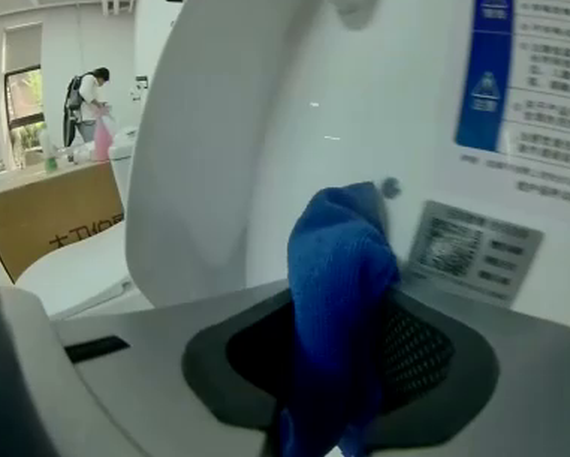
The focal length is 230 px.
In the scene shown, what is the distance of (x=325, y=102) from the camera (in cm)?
10.1

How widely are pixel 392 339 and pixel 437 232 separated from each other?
4.6cm

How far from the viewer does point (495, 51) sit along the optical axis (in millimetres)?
42

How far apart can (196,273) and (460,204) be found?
6.35 inches

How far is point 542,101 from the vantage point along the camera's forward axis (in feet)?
0.121

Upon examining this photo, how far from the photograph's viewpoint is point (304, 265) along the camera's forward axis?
8.4 cm

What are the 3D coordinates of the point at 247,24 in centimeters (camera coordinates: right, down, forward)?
(-2.7, -10.6, 9.4)

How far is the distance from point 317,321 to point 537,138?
103 millimetres

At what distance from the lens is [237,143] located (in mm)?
135

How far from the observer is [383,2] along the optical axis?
64mm

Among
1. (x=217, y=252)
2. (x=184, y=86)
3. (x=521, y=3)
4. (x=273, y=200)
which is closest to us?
(x=521, y=3)

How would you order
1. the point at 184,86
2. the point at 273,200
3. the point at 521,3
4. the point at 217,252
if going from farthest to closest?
the point at 217,252, the point at 273,200, the point at 184,86, the point at 521,3

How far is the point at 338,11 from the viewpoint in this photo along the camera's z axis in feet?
0.262

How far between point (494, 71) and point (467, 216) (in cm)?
5.8

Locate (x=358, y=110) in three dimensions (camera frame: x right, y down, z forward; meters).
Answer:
(0.032, -0.054, 0.090)

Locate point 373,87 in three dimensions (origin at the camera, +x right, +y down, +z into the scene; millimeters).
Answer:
(37, -62, 82)

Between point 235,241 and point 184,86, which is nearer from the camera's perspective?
point 184,86

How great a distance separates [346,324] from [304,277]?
0.89 inches

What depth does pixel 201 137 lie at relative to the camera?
126mm

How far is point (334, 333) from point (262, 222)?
0.297 feet

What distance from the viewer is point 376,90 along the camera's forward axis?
0.267 ft

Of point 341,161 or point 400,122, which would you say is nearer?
point 400,122

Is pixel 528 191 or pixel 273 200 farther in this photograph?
pixel 273 200
